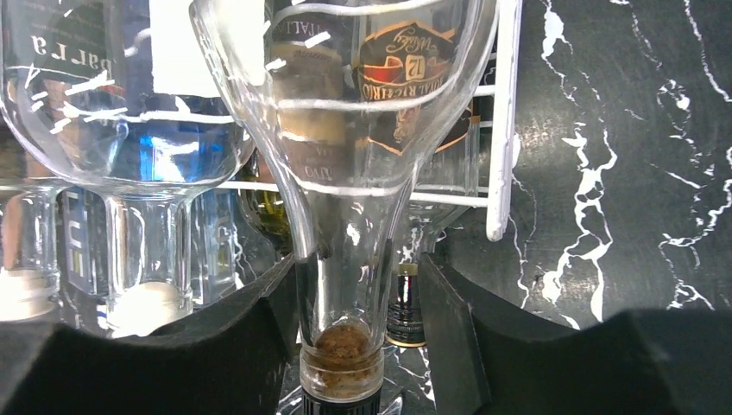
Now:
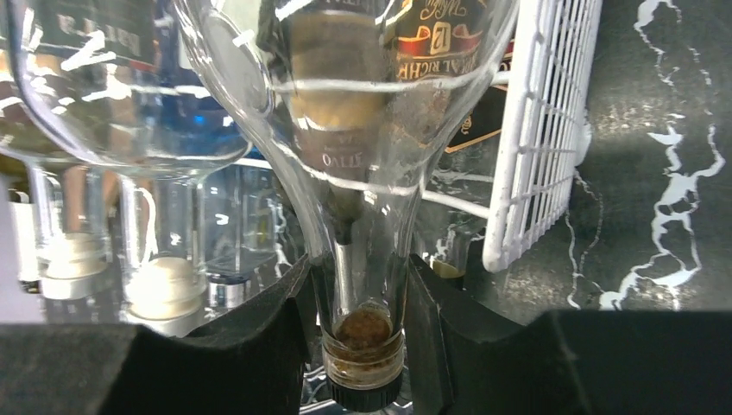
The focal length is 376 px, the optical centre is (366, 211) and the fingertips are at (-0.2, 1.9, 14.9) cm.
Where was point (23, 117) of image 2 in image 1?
out of view
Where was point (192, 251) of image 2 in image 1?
[178, 275]
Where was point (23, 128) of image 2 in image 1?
out of view
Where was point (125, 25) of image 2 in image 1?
[96, 50]
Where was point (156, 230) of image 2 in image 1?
[142, 253]
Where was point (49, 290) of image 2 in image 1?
out of view
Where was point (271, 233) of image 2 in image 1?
[229, 262]
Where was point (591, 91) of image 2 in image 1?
[517, 107]
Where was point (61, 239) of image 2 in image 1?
[6, 276]
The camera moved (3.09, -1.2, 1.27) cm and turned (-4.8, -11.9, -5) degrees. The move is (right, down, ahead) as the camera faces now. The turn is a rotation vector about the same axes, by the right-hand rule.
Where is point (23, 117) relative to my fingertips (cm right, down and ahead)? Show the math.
In image 1: out of view, so can't triangulate
Estimated depth ≈ 18.3 cm
Right of the camera ≈ -17.0 cm
Down from the camera ≈ -4.7 cm
Offset = (right, down, depth) - fingertips = (-17.0, -4.7, 18.3) - (-0.2, 1.9, 14.9) = (-16.8, -6.6, 3.4) cm
Between the fingers? no
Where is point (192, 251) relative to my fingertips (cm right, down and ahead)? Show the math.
In image 1: (178, 275)
Lens distortion: small
Without the rotation = (178, 275) rotated by (4.8, 11.9, 5) degrees = (266, 227)
Shift in x = 266 - 192 = 74 px
Pixels from centre = 266 - 366 = -100 px
Depth = (focal length · move right - pixels from centre · move ahead) / shift = (376 · 3.09 - (-100) · 1.27) / 74 = (1161.84 - (-127)) / 74 = 1288.84 / 74 = 17.4 cm
Right of the camera = (x - centre x) · depth / focal length = (192 - 366) · 17.4 / 376 = -8.1 cm
Down from the camera = (y - centre y) · depth / focal length = (251 - 211) · 17.4 / 376 = 1.9 cm
Offset = (right, down, depth) - fingertips = (-8.1, 1.9, 17.4) - (-0.2, 1.9, 14.9) = (-7.9, 0.0, 2.5) cm
Between the fingers? no
